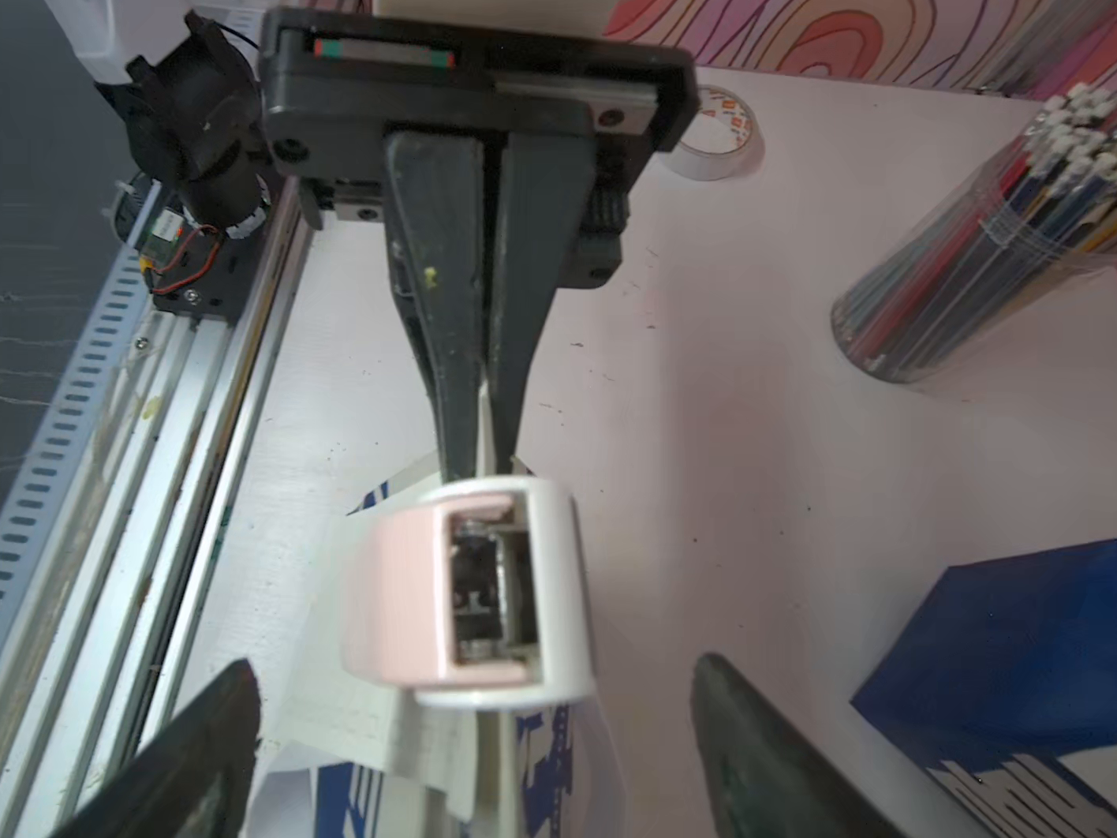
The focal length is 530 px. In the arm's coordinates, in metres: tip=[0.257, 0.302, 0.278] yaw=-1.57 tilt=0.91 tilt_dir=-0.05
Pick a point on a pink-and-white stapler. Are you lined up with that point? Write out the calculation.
Pink-and-white stapler: at (469, 592)
Where the gripper would land if lowered vertically: (485, 686)
Error right in the image ~ -0.004 m
Error up in the image ~ 0.013 m
Image right, in the arm's axes = (cos(yaw), sin(yaw)) = (cos(-1.57), sin(-1.57)) = (0.001, -1.000)
Image up, in the arm's axes = (-sin(yaw), cos(yaw)) = (1.000, 0.001)
Move = error right * image right + error up * image up = -0.004 * (0.001, -1.000) + 0.013 * (1.000, 0.001) = (0.013, 0.004) m
Goal = tip + move = (0.257, 0.302) + (0.013, 0.004) = (0.270, 0.306) m
Length of the move = sqrt(0.013**2 + 0.004**2) = 0.014 m
Lined up (within 0.02 m)? 0.014 < 0.02, so yes
